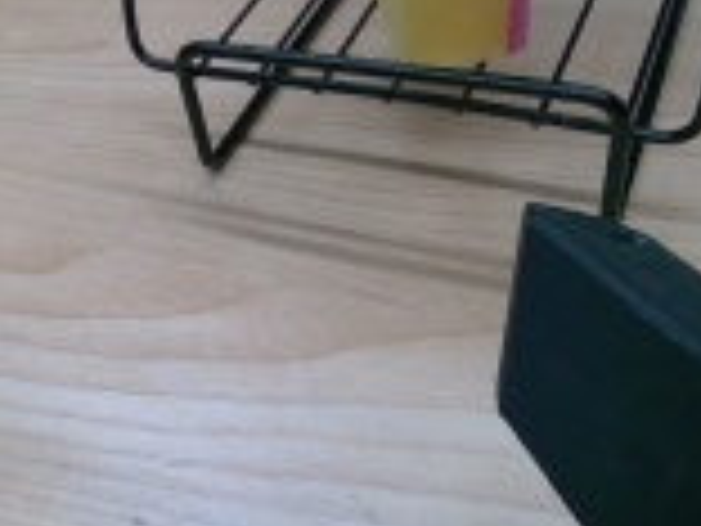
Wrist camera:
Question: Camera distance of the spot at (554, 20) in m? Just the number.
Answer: 0.322

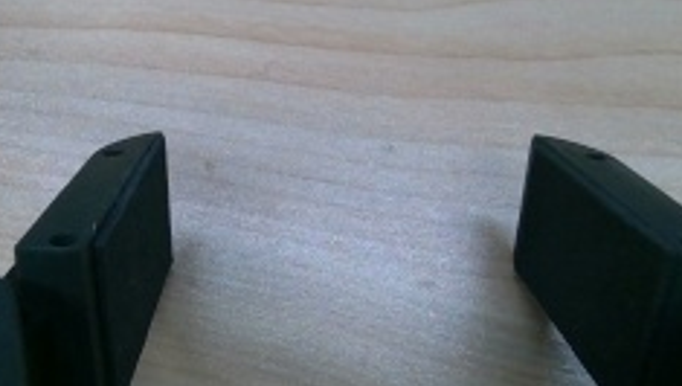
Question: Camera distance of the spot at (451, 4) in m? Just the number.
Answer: 0.135

